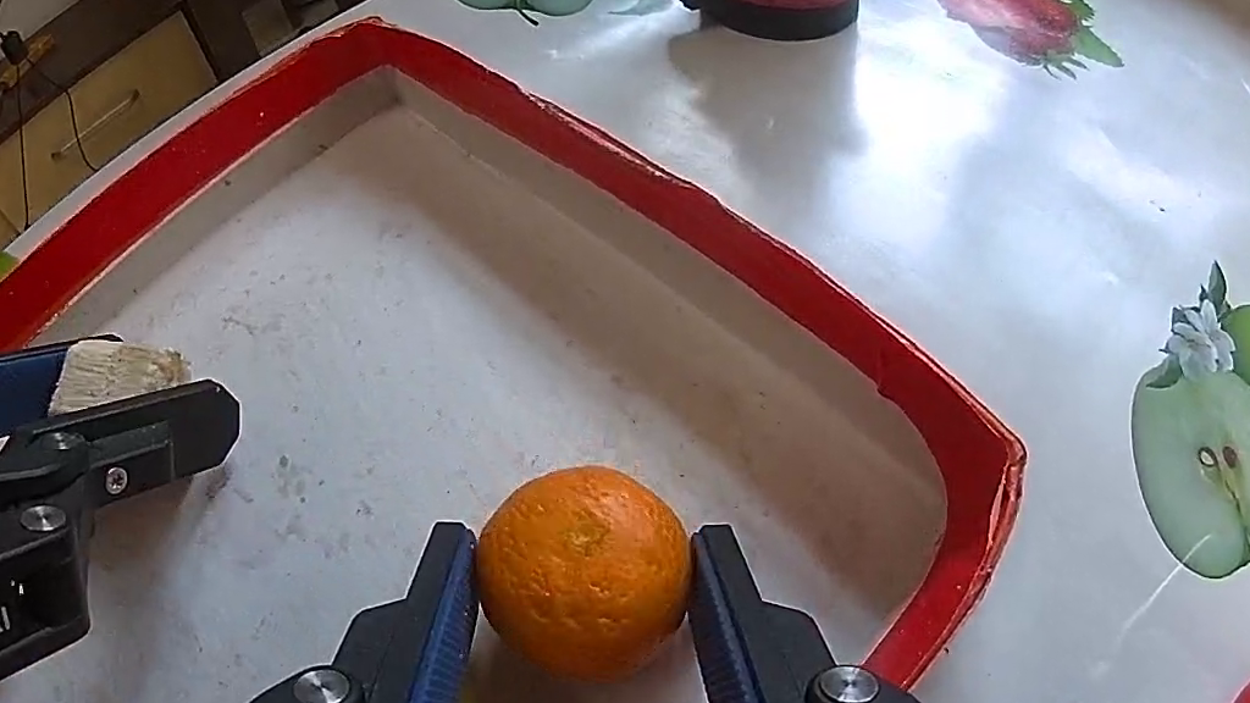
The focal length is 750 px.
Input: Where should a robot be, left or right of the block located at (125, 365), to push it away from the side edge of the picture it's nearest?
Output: Left.
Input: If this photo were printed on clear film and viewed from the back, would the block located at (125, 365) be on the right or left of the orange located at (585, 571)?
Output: Right.
